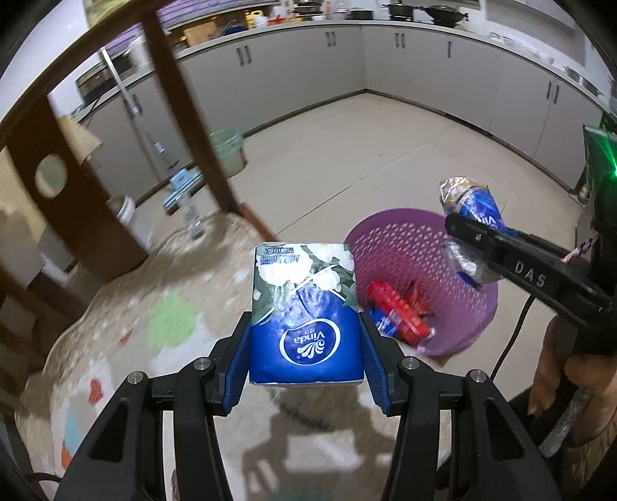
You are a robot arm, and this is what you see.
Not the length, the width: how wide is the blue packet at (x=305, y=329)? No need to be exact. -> 0.05 metres
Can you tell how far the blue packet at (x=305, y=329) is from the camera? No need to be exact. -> 0.10 metres
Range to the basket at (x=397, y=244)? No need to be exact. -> 0.36 metres
